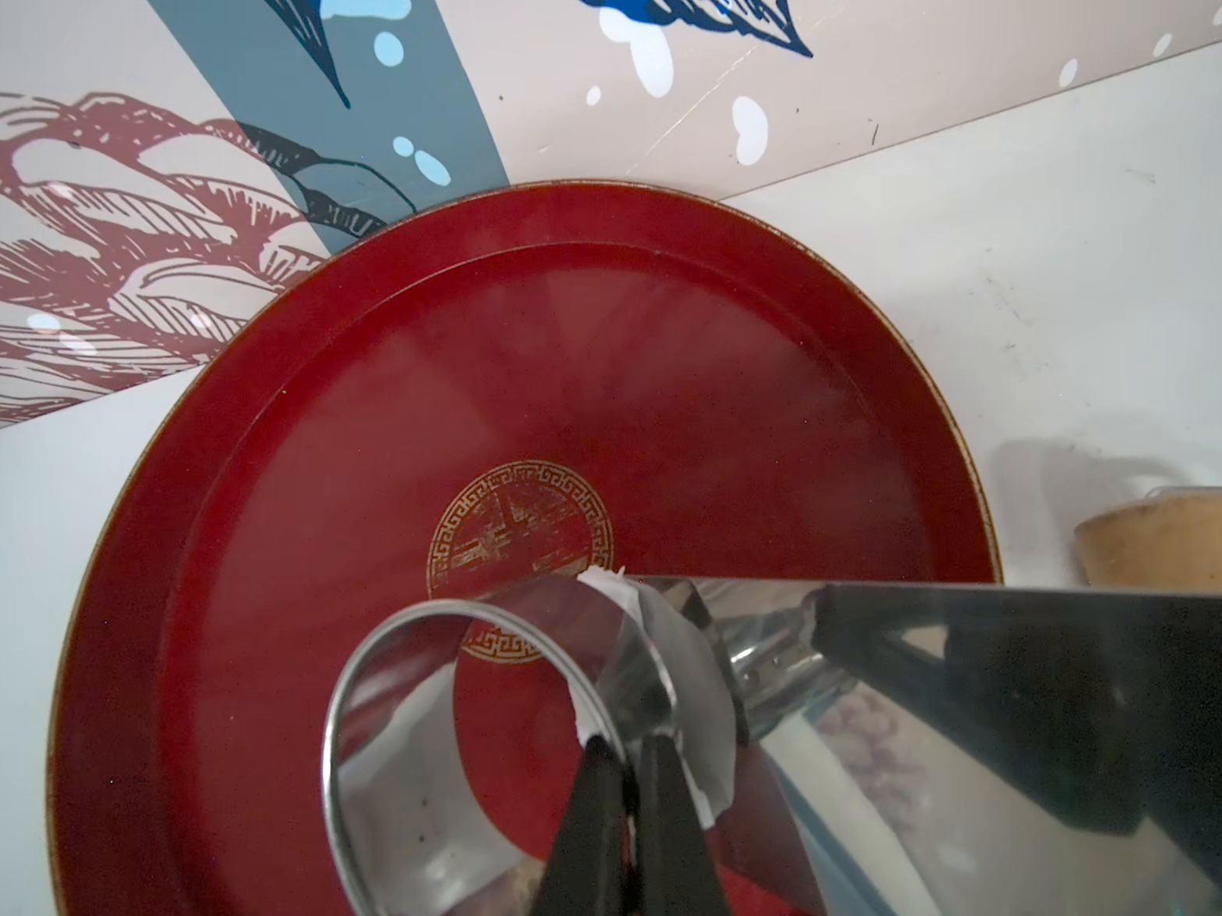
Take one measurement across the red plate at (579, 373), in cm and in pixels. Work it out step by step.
Actual span ≈ 30.3 cm
Edge pixels: (49, 761), (870, 304)
Span in the image = sqrt((870 - 49)^2 + (761 - 304)^2) = 940 px
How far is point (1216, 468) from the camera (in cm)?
17.7
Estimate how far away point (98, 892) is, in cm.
15.4
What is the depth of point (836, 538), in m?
0.181
